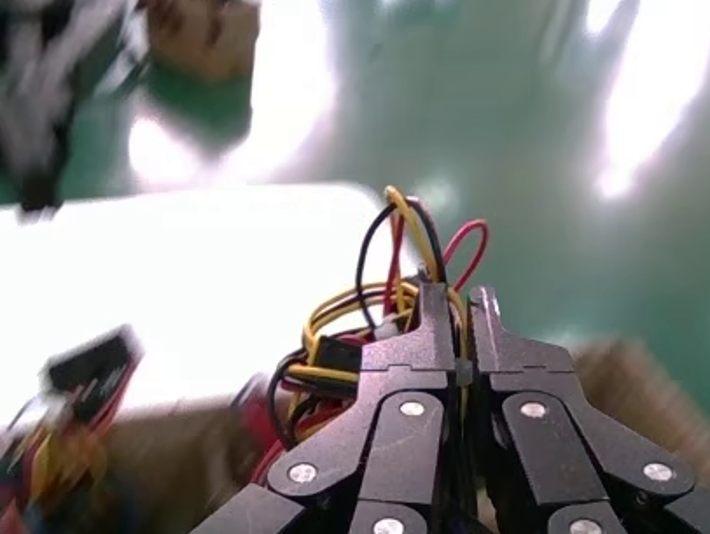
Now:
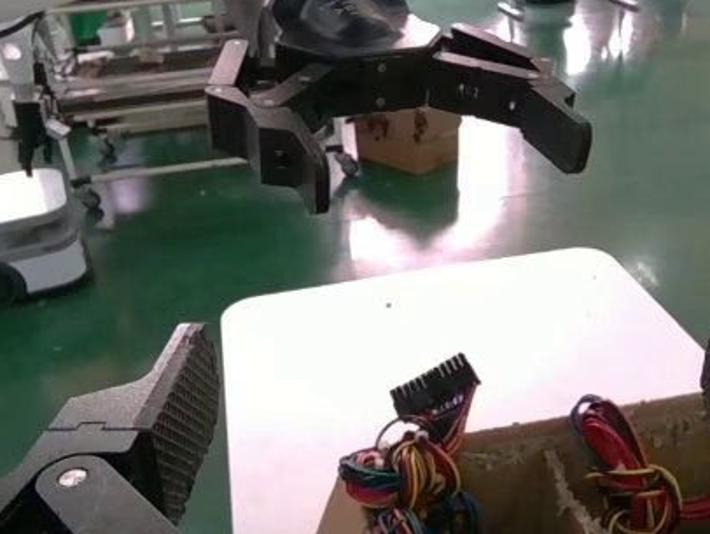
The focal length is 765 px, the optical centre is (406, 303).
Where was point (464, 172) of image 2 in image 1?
[256, 88]
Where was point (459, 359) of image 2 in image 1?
[123, 331]
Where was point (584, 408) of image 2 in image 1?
[251, 389]
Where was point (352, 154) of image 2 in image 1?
[140, 48]
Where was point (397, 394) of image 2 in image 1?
[48, 366]
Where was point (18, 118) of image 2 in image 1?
out of view
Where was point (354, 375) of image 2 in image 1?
[79, 308]
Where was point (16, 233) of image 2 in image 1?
out of view
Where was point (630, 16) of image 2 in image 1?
out of view
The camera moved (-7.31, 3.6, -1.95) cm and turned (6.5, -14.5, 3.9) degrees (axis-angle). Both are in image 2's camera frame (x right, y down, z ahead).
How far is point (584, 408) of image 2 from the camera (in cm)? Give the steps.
Match in image 1: (251, 389)
Lens distortion: small
Without the rotation = (251, 389) rotated by (-6.5, 14.5, -3.9) degrees = (455, 480)
Parallax in x = 455 - 584 = -129 px
Pixels from centre = 455 - 406 = 49 px
Depth = (focal length × move right - pixels from centre × move ahead) / parallax = (765 × (-7.31) - 49 × (-1.95)) / (-129) = (-5592.15 - (-95.55)) / (-129) = -5496.6 / (-129) = 42.6 cm
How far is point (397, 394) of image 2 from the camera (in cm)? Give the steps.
Match in image 1: (48, 366)
Lens distortion: small
Without the rotation = (48, 366) rotated by (-6.5, 14.5, -3.9) degrees = (267, 463)
Parallax in x = 267 - 397 = -130 px
Pixels from centre = 267 - 406 = -139 px
Depth = (focal length × move right - pixels from centre × move ahead) / parallax = (765 × (-7.31) - (-139) × (-1.95)) / (-130) = (-5592.15 - 271.05) / (-130) = -5863.2 / (-130) = 45.1 cm
